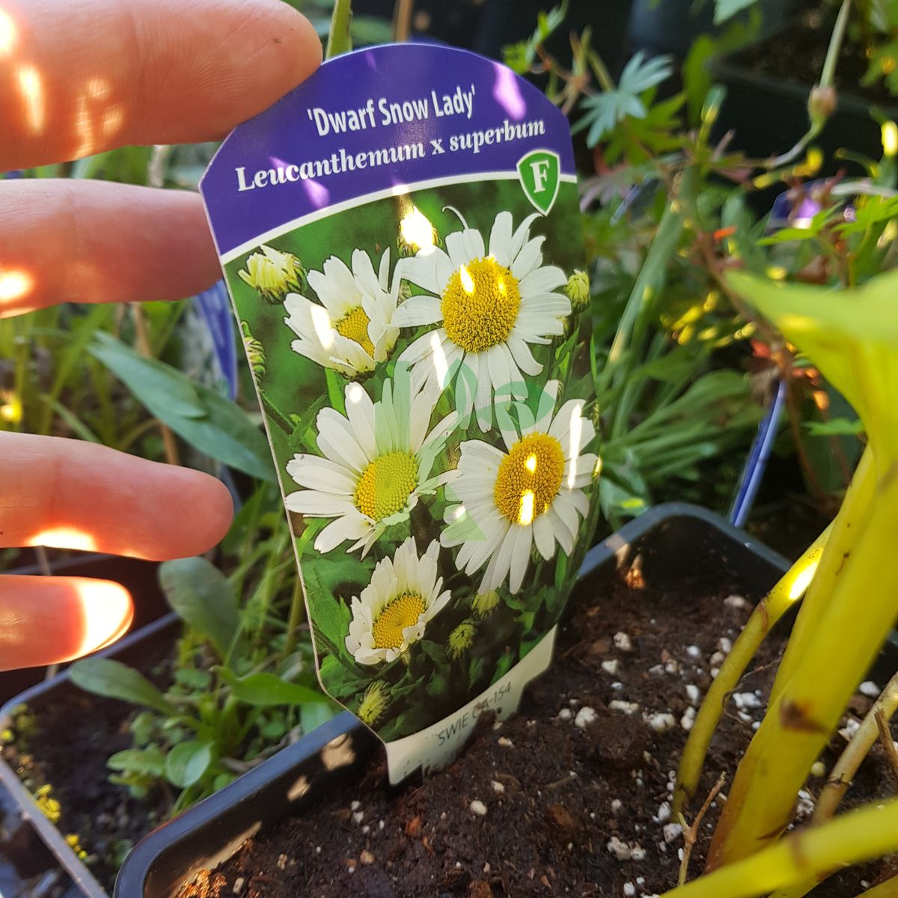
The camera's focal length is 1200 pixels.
depth reading for the plant label tag: 0.20 meters
the plant label tag width (real): 0.05 meters
the green leaf seen at [188, 408]/the thin twig seen at [694, 828] farther from lens: the green leaf
